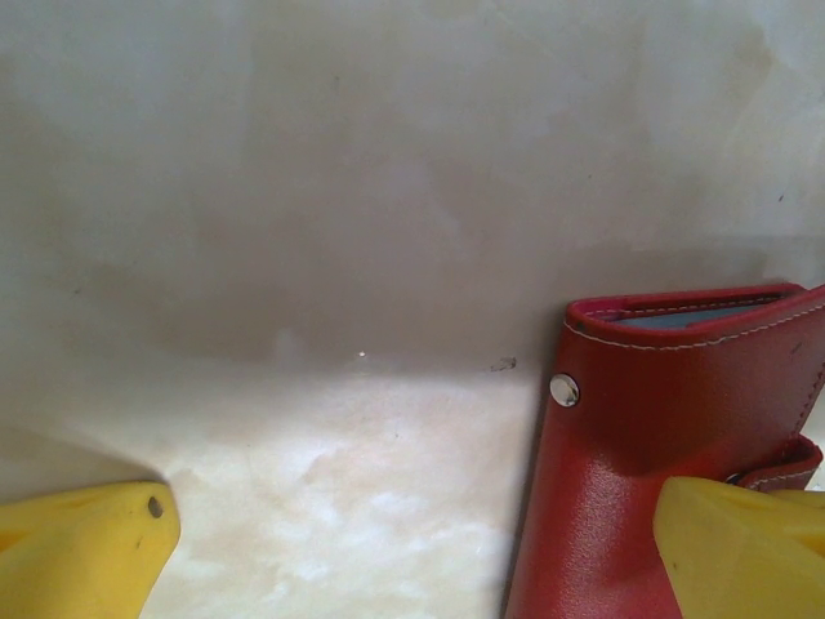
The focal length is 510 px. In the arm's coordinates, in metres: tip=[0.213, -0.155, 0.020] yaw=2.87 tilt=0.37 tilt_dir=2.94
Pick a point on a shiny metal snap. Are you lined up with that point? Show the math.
Shiny metal snap: pixel (562, 386)
Spot straight below the gripper: (387, 458)
Error right in the picture ≈ 0.033 m
Error up in the picture ≈ 0.015 m
Picture right, in the arm's axes = (cos(yaw), sin(yaw)) = (cos(2.87), sin(2.87)) = (-0.963, 0.268)
Picture up, in the arm's axes = (-sin(yaw), cos(yaw)) = (-0.268, -0.963)
Move = error right × picture right + error up × picture up = 0.033 × (-0.963, 0.268) + 0.015 × (-0.268, -0.963) = (-0.036, -0.006) m
New position = tip + move = (0.213, -0.155) + (-0.036, -0.006) = (0.177, -0.161) m
Distance to move = √((-0.036)² + (-0.006)²) = 0.036 m
Lined up (within 0.02 m)? 0.036 ≥ 0.02, so no
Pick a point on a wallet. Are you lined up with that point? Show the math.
Wallet: pixel (683, 383)
Spot straight below the gripper: (387, 458)
Error right in the picture ≈ 0.049 m
Error up in the picture ≈ 0.020 m
Picture right, in the arm's axes = (cos(yaw), sin(yaw)) = (cos(2.87), sin(2.87)) = (-0.963, 0.268)
Picture up, in the arm's axes = (-sin(yaw), cos(yaw)) = (-0.268, -0.963)
Move = error right × picture right + error up × picture up = 0.049 × (-0.963, 0.268) + 0.020 × (-0.268, -0.963) = (-0.053, -0.006) m
New position = tip + move = (0.213, -0.155) + (-0.053, -0.006) = (0.160, -0.161) m
Distance to move = √((-0.053)² + (-0.006)²) = 0.053 m
Lined up (within 0.02 m)? 0.053 ≥ 0.02, so no
